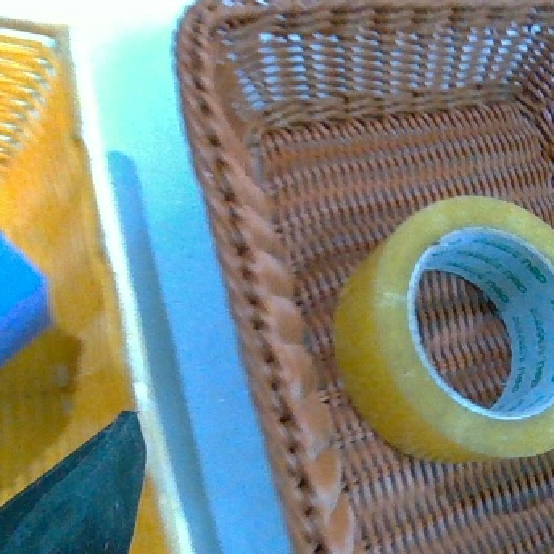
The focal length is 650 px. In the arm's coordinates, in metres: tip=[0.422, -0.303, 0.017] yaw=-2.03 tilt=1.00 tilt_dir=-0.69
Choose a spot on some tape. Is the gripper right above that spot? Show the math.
Tape: pixel (472, 330)
Going straight down, the gripper lands at: (191, 539)
Error right in the picture ≈ 0.125 m
Error up in the picture ≈ 0.103 m
Picture right, in the arm's axes = (cos(yaw), sin(yaw)) = (cos(-2.03), sin(-2.03)) = (-0.443, -0.896)
Picture up, in the arm's axes = (-sin(yaw), cos(yaw)) = (0.896, -0.443)
Move = error right × picture right + error up × picture up = 0.125 × (-0.443, -0.896) + 0.103 × (0.896, -0.443) = (0.037, -0.158) m
Target = tip + move = (0.422, -0.303) + (0.037, -0.158) = (0.459, -0.461) m
Distance to move = √(0.037² + (-0.158)²) = 0.162 m
Lined up (within 0.02 m)? 0.162 ≥ 0.02, so no
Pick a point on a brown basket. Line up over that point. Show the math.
Brown basket: pixel (260, 281)
Going straight down, the gripper lands at: (191, 539)
Error right in the picture ≈ 0.004 m
Error up in the picture ≈ 0.083 m
Picture right, in the arm's axes = (cos(yaw), sin(yaw)) = (cos(-2.03), sin(-2.03)) = (-0.443, -0.896)
Picture up, in the arm's axes = (-sin(yaw), cos(yaw)) = (0.896, -0.443)
Move = error right × picture right + error up × picture up = 0.004 × (-0.443, -0.896) + 0.083 × (0.896, -0.443) = (0.073, -0.040) m
Target = tip + move = (0.422, -0.303) + (0.073, -0.040) = (0.495, -0.343) m
Distance to move = √(0.073² + (-0.040)²) = 0.083 m
Lined up before the move (within 0.02 m)? 0.083 ≥ 0.02, so no
